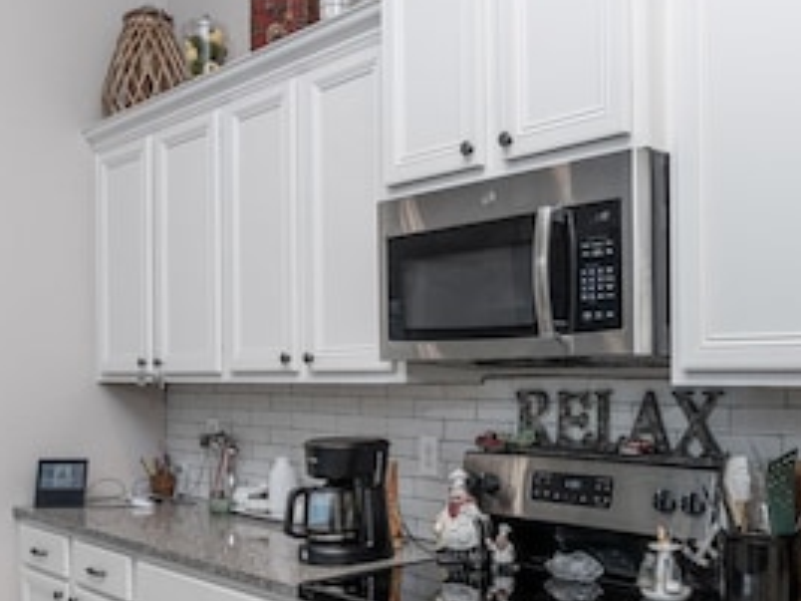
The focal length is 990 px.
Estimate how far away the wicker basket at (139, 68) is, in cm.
347.7
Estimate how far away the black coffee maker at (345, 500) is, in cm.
249.4
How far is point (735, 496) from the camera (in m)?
1.85
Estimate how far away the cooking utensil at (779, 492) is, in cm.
180.2
